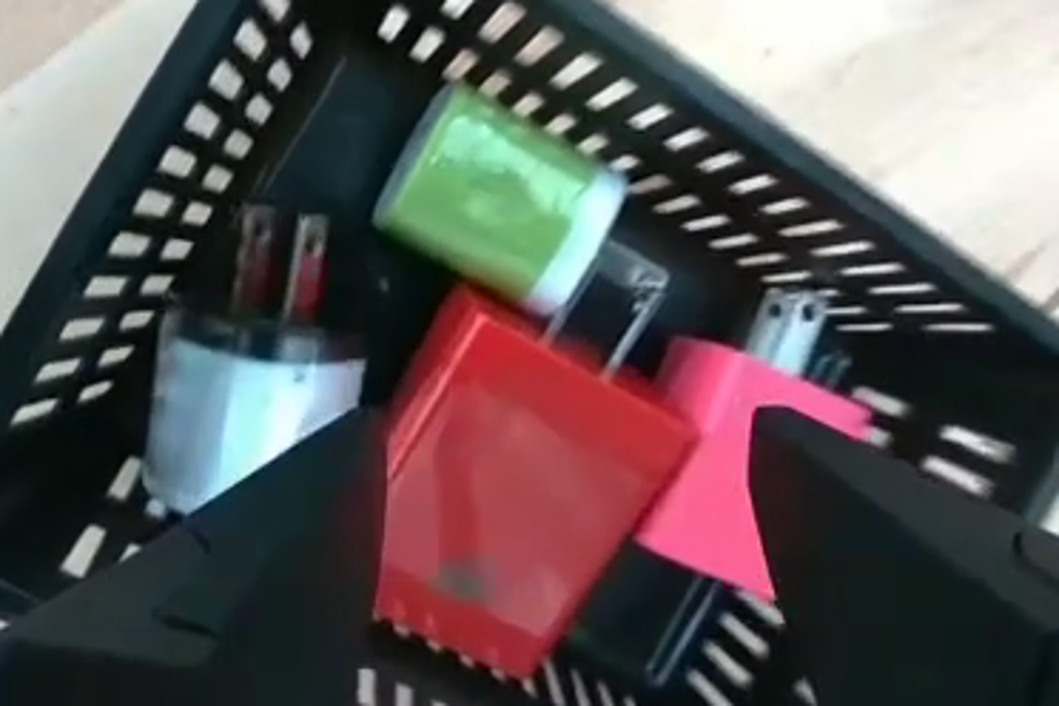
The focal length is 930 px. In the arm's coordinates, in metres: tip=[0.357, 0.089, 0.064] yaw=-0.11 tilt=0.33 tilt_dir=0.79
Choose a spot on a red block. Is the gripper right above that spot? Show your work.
Red block: pixel (513, 482)
Going straight down, the gripper lands at: (502, 373)
Gap right in the image ≈ 0.003 m
Gap up in the image ≈ -0.020 m
Image right, in the arm's axes = (cos(yaw), sin(yaw)) = (cos(-0.11), sin(-0.11)) = (0.994, -0.110)
Image up, in the arm's axes = (-sin(yaw), cos(yaw)) = (0.110, 0.994)
Move = gap right × image right + gap up × image up = 0.003 × (0.994, -0.110) + (-0.020) × (0.110, 0.994) = (0.001, -0.020) m
Target = tip + move = (0.357, 0.089) + (0.001, -0.020) = (0.358, 0.069) m
Length of the move = √(0.001² + (-0.020)²) = 0.02002 m
Lined up (within 0.02 m)? 0.02002 ≥ 0.02, so no
